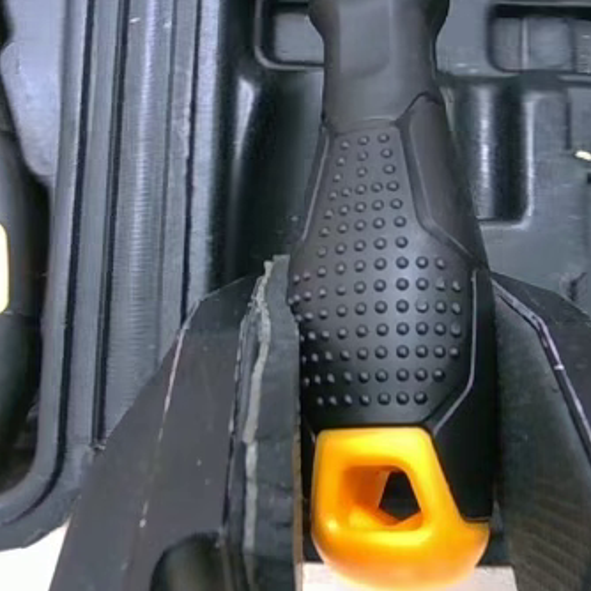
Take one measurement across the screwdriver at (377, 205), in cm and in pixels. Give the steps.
True size ≈ 1.9 cm
Edges: (307, 212), (469, 197)
Size in the image = √((469 − 307)² + (212 − 197)²) = 163 px
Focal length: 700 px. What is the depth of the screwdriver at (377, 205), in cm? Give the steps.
Depth = focal length × true size / size in the image = 700 × 1.9 / 163 = 8.2 cm
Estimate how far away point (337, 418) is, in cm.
7.6
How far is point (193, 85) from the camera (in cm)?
11.1
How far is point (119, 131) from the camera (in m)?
0.111
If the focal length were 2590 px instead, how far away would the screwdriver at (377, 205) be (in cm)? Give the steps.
Depth = focal length × true size / size in the image = 2590 × 1.9 / 163 = 30.2 cm
